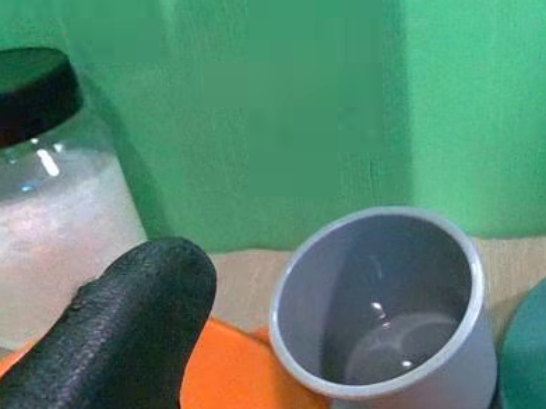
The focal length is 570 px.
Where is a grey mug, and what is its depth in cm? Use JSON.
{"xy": [386, 331], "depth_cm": 25.6}
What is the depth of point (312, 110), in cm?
32.9
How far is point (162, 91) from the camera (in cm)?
33.2
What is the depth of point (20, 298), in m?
0.30
